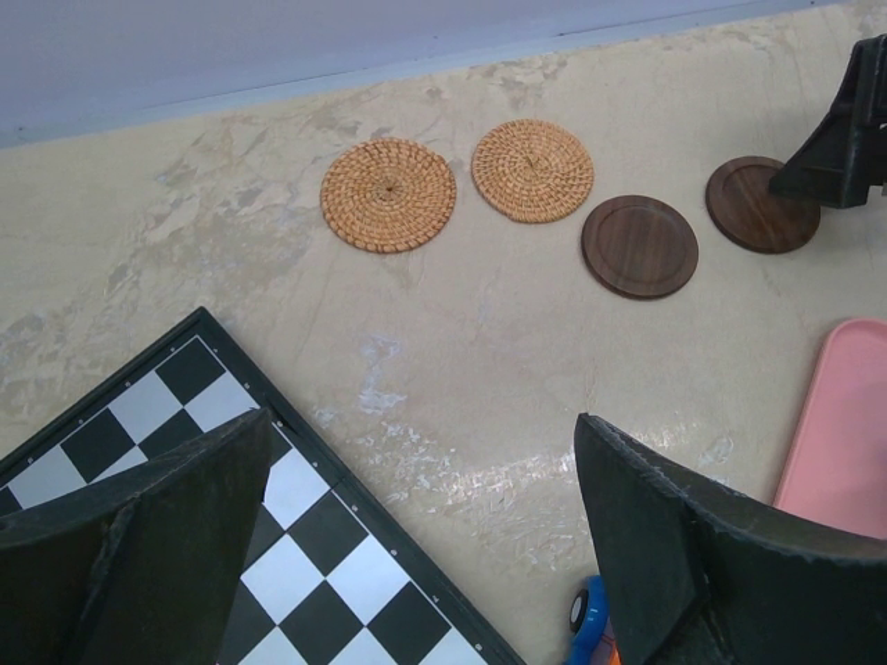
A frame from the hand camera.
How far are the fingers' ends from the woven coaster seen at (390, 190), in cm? 31.7 centimetres
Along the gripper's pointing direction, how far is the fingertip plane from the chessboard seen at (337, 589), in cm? 1.8 centimetres
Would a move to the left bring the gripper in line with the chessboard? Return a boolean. true
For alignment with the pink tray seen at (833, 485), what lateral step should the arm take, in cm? right by 26.2 centimetres
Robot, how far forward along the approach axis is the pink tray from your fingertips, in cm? 8.0 centimetres
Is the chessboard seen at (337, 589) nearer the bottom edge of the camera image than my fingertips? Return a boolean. true
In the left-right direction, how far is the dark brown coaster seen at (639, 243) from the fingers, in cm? right by 15.4 centimetres
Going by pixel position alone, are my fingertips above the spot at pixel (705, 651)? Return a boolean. true
